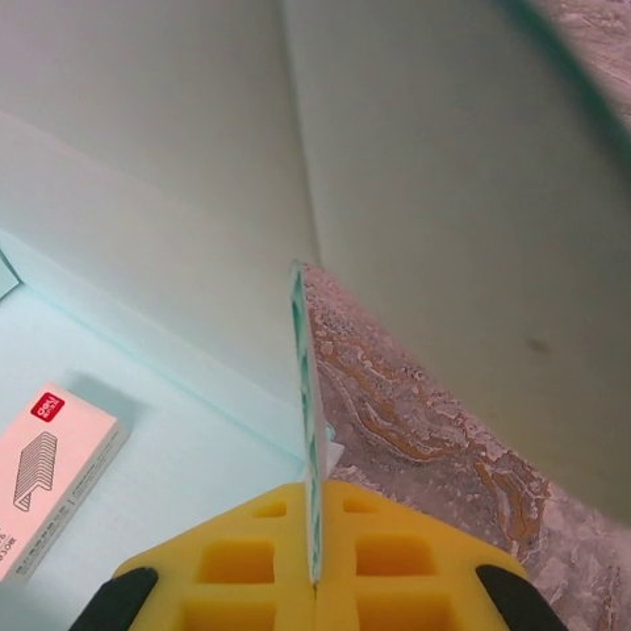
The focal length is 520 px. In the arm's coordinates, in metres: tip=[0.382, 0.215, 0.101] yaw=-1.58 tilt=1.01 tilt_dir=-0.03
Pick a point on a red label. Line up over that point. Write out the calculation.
Red label: at (49, 404)
Where the gripper would land: (308, 568)
Offset right in the image ≈ -0.085 m
Offset up in the image ≈ 0.047 m
Image right, in the arm's axes = (cos(yaw), sin(yaw)) = (cos(-1.58), sin(-1.58)) = (-0.009, -1.000)
Image up, in the arm's axes = (-sin(yaw), cos(yaw)) = (1.000, -0.009)
Move = offset right × image right + offset up × image up = -0.085 × (-0.009, -1.000) + 0.047 × (1.000, -0.009) = (0.048, 0.085) m
Target = tip + move = (0.382, 0.215) + (0.048, 0.085) = (0.430, 0.300) m
Distance to move = √(0.048² + 0.085²) = 0.098 m
Lined up to begin with (within 0.02 m)? 0.098 ≥ 0.02, so no
